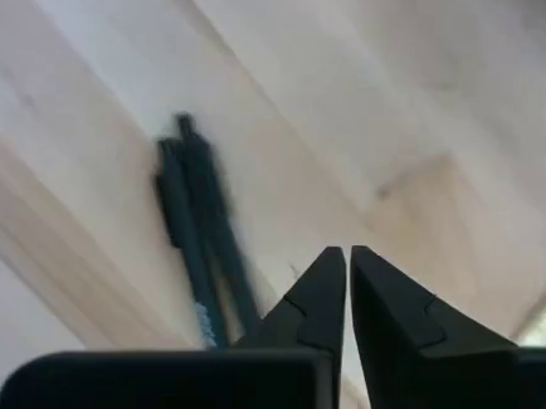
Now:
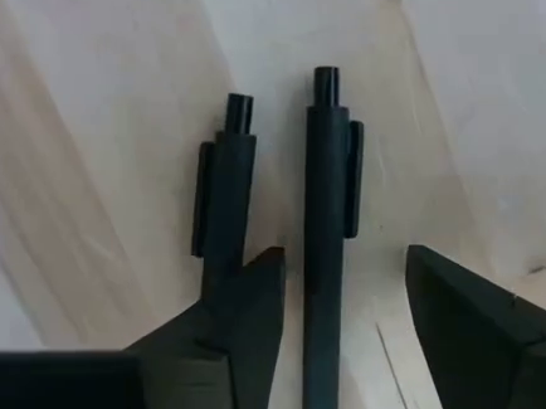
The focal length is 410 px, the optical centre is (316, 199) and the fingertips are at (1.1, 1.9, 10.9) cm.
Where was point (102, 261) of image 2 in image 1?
[104, 275]
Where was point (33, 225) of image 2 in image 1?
[60, 273]
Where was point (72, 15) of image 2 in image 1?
[37, 124]
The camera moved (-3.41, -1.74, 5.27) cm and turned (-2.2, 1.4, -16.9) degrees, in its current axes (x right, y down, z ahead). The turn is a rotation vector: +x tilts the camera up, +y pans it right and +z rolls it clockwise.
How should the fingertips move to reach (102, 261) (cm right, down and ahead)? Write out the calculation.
In image 1: (104, 275)
Lens distortion: small
With the camera's turn undone = (104, 275) rotated by (2.2, -1.4, 16.9) degrees = (81, 193)
Shift in y = 193 - 261 = -68 px
Pixels from centre = 193 - 199 = -6 px
Depth = (focal length · move down - pixels from centre · move ahead) / shift = (410 · (-1.74) - (-6) · 5.27) / (-68) = (-713.4 - (-31.62)) / (-68) = -681.78 / (-68) = 10.0 cm
Right of the camera = (x - centre x) · depth / focal length = (102 - 316) · 10.0 / 410 = -5.2 cm
Down from the camera = (y - centre y) · depth / focal length = (261 - 199) · 10.0 / 410 = 1.5 cm
From the fingertips = (right, down, depth) - fingertips = (-5.2, 1.5, 10.0) - (1.1, 1.9, 10.9) = (-6.3, -0.4, -0.9) cm
Between the fingers? no
